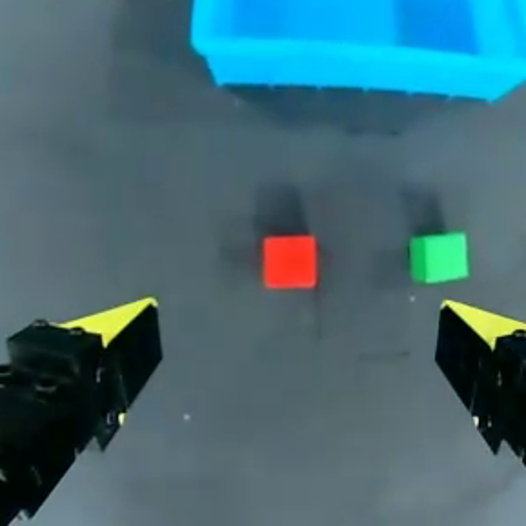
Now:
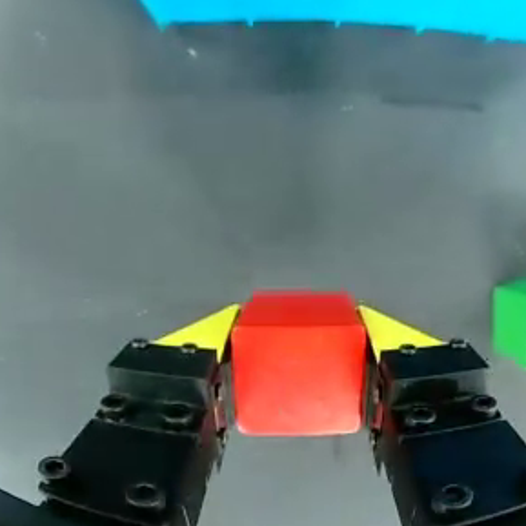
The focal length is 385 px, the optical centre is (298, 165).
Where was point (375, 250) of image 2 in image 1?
[337, 212]
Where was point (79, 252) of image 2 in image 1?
[167, 212]
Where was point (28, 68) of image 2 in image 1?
[130, 102]
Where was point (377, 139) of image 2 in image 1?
[339, 152]
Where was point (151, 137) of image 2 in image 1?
[215, 148]
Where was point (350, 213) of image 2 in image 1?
[323, 192]
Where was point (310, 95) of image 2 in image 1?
[302, 127]
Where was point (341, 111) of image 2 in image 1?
[319, 137]
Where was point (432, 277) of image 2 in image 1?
[370, 230]
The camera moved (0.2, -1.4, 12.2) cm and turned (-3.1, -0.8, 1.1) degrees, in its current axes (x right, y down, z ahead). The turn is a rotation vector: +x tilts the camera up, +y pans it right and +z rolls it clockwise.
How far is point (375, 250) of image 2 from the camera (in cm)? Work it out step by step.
Match in image 1: (337, 212)
Lens distortion: small
Without the rotation = (337, 212) rotated by (3.1, 0.8, -1.1) degrees = (343, 190)
Parallax in y = 190 - 250 = -60 px
Pixels from centre = 190 - 165 = 25 px
Depth = (focal length * move down - pixels from centre * move ahead) / parallax = (385 * (-1.4) - 25 * 12.2) / (-60) = (-539 - 305) / (-60) = -844 / (-60) = 14.1 cm
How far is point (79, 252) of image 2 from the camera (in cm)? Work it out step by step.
Match in image 1: (167, 212)
Lens distortion: too large to triangulate
Depth ≈ 13.2 cm
